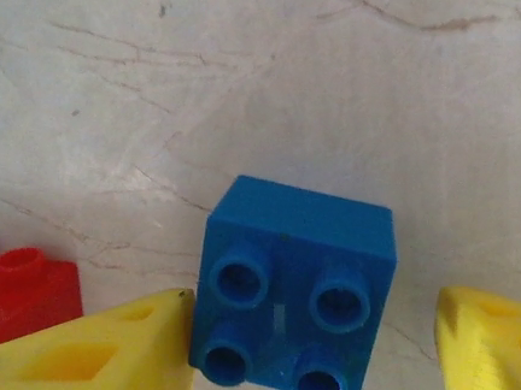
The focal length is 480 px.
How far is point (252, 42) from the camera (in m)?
0.087
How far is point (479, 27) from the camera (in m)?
0.082
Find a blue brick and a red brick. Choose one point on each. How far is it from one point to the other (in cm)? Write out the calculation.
Blue brick: at (296, 254), depth ≈ 7.5 cm
Red brick: at (0, 290), depth ≈ 9.2 cm
Gap across the image ≈ 6.0 cm
Depth gap = 9.2 - 7.5 = 1.7 cm
Total distance = √(gap across the image² + depth gap²) = √(6.0² + 1.7²) = 6.2 cm
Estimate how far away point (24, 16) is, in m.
0.091
